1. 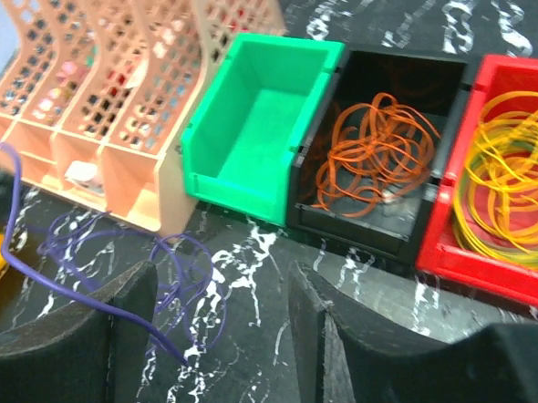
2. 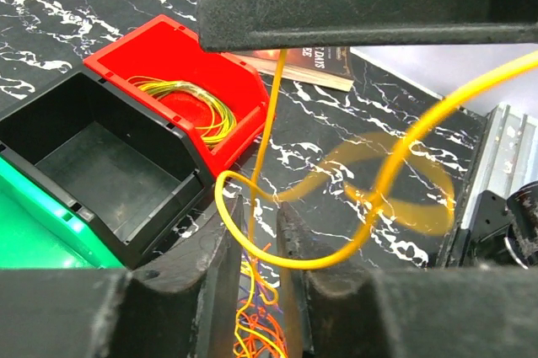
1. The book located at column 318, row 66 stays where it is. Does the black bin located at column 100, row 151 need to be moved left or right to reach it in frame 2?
right
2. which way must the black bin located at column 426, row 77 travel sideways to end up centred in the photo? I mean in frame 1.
left
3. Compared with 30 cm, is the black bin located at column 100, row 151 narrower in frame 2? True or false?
true
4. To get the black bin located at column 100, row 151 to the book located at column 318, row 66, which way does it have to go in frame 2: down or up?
up
